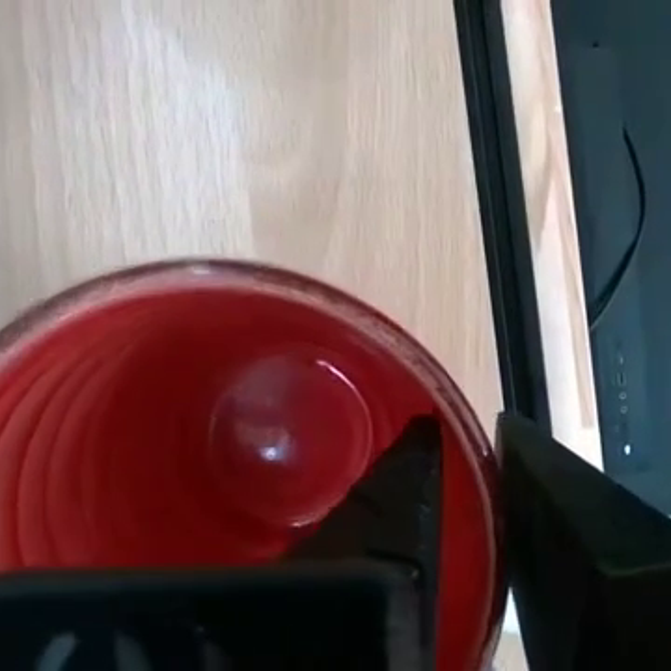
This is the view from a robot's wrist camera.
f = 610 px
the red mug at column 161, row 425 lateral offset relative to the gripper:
Left 68 millimetres.
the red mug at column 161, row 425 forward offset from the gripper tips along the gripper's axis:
26 millimetres.
